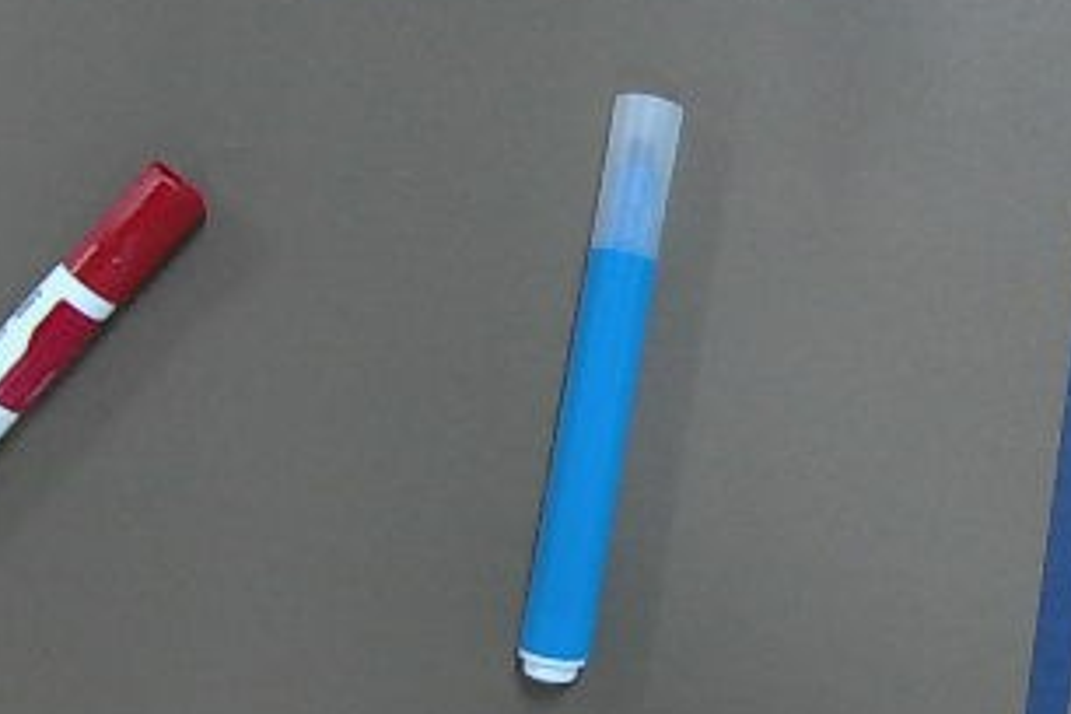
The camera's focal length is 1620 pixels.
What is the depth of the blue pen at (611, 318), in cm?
36.3
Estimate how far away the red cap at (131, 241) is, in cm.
35.9
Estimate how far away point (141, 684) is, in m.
0.372
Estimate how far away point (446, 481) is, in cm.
37.2
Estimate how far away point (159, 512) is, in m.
0.372
